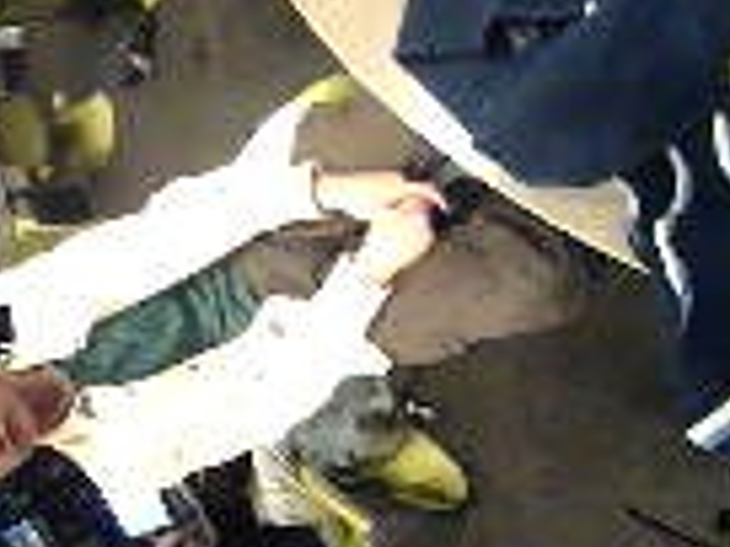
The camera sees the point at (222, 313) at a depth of 63.4 cm.
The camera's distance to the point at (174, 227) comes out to 56.8 cm.
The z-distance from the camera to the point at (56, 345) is 50.8 cm.
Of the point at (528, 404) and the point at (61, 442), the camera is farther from the point at (528, 404).
